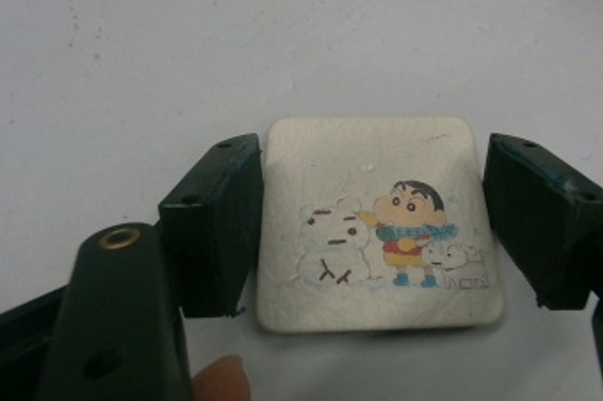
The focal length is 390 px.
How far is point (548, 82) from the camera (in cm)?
12.4
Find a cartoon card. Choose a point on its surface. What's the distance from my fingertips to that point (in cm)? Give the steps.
Where the fingertips would meet: at (372, 171), depth ≈ 10.8 cm
Cartoon card: at (376, 263), depth ≈ 9.3 cm
Forward = object depth - fingertip depth = 9.3 - 10.8 = -1.5 cm
Right of the fingertips ≈ 0.1 cm
Down from the fingertips ≈ 2.3 cm
Total distance = sqrt(forward^2 + right^2 + down^2) = sqrt((-1.5)^2 + 0.1^2 + 2.3^2) = 2.7 cm
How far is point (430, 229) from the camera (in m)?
0.089
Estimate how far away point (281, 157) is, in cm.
9.7
